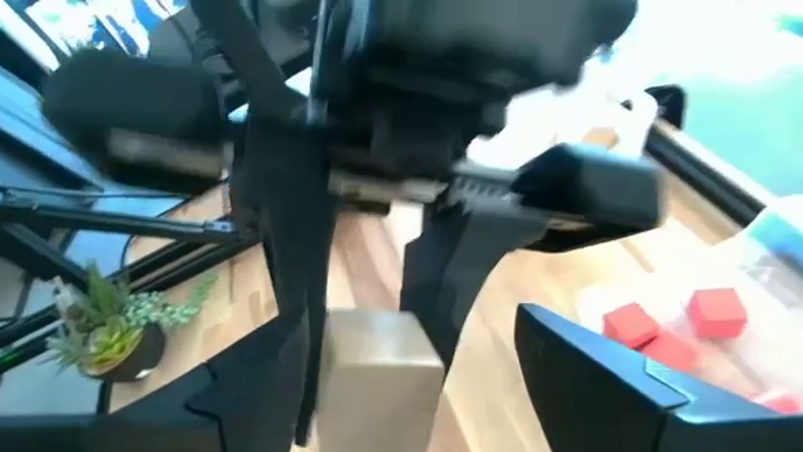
Before grasping the block seen at <373, 383>, should you move the gripper right?
Nope.
Tell me the distance from the viewpoint to the block seen at <373, 383>. In centimetres, please.
About 12.3 centimeters.
